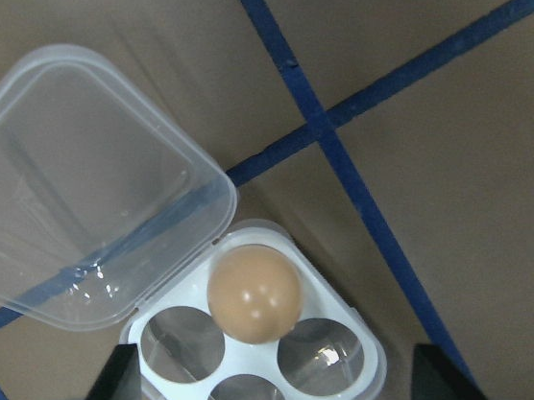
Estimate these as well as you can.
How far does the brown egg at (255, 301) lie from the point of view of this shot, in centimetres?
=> 18.0 cm or so.
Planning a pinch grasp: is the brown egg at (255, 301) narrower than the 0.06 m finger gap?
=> Yes
